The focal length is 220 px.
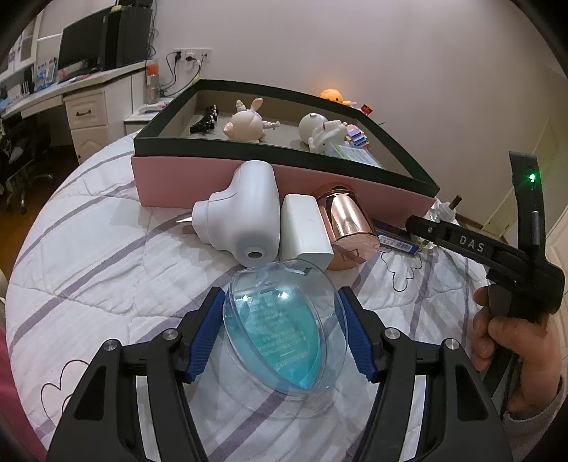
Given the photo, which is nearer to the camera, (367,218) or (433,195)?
(367,218)

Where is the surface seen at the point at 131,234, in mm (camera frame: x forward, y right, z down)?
(131, -105, 0)

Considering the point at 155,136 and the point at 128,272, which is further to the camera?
the point at 155,136

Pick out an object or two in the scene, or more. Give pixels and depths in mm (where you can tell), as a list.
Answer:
- clear oval case (284,334)
- quilt (107,270): 107 mm
- pink tray (284,174): 150 mm

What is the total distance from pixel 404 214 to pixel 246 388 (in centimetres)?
20.5

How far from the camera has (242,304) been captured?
0.088m

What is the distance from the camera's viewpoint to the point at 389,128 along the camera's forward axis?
1.304 meters

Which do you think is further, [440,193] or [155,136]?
[440,193]

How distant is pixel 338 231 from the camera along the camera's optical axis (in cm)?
13.9

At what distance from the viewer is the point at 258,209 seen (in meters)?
0.118

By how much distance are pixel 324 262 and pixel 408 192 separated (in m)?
0.122

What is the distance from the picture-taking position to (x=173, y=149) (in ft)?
0.413

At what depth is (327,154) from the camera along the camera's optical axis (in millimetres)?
234

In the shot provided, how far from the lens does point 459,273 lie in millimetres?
188

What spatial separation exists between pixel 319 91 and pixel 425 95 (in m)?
0.806

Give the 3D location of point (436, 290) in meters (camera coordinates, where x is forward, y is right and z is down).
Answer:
(0.163, 0.150, 0.054)

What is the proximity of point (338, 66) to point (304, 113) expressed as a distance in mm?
1105

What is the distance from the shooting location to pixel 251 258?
0.129m
